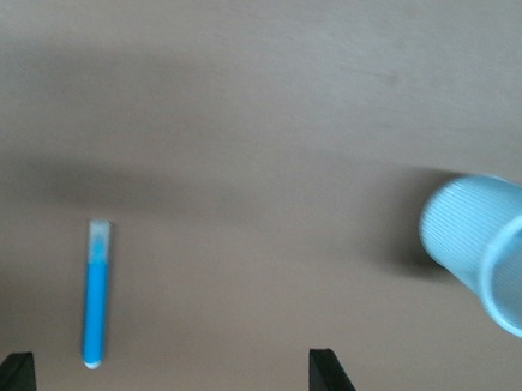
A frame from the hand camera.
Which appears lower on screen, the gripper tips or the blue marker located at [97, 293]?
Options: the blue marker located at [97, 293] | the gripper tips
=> the gripper tips
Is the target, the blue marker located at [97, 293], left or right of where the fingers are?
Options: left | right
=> left
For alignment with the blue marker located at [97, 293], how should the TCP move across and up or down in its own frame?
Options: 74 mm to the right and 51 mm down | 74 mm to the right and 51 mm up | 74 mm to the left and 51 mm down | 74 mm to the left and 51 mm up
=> 74 mm to the left and 51 mm down
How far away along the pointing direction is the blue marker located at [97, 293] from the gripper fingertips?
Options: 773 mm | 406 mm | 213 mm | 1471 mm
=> 213 mm
